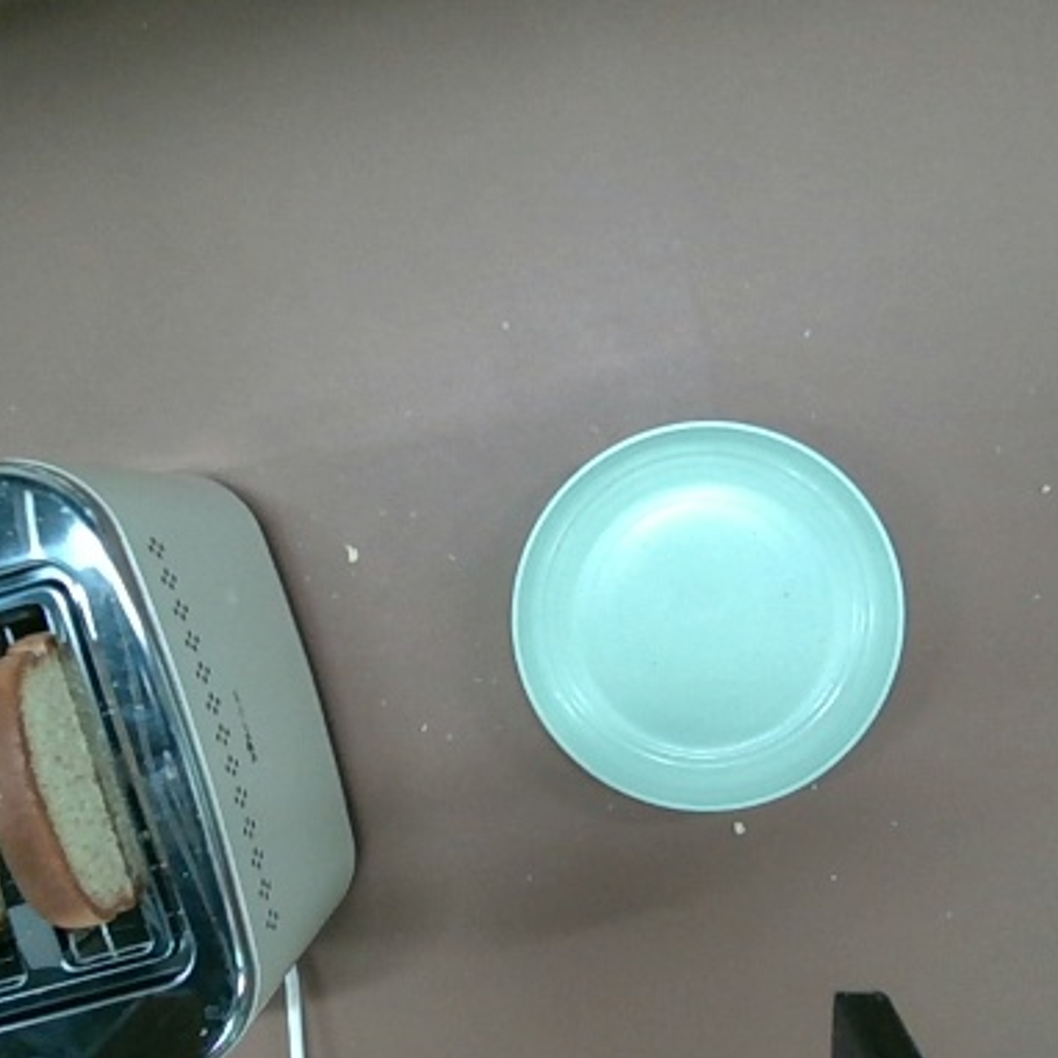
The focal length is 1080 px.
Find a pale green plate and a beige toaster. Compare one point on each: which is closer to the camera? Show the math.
Pale green plate: pixel (707, 616), depth ≈ 56.5 cm
Beige toaster: pixel (247, 738), depth ≈ 46.0 cm
Comparison: 46.0 < 56.5
Closer: beige toaster
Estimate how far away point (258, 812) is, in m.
0.450
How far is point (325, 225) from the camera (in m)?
0.560
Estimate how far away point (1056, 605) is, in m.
0.564
